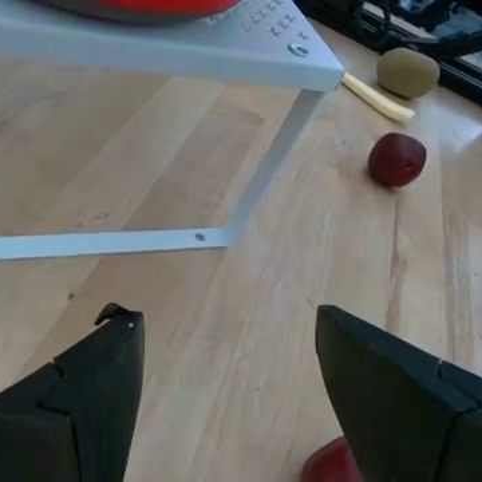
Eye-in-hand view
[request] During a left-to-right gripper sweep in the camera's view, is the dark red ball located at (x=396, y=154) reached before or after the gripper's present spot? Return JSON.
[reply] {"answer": "after"}
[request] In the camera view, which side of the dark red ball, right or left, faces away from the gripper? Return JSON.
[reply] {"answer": "right"}
